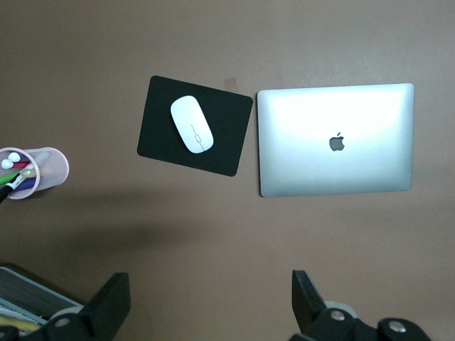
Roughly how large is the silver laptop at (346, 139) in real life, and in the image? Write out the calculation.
Actual size: about 30.1 cm
Edges: (259, 144), (411, 136)
Apparent size = sqrt((411 - 259)^2 + (144 - 136)^2) = 152 px
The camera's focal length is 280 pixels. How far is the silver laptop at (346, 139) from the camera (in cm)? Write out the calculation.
Distance from the camera = focal length * actual size / apparent size = 280 * 30.1 / 152 = 55.4 cm
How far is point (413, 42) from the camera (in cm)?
51.9
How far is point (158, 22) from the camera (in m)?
0.523
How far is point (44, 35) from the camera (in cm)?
53.0
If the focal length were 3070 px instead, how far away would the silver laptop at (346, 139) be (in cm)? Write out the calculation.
Distance from the camera = focal length * actual size / apparent size = 3070 * 30.1 / 152 = 607.9 cm
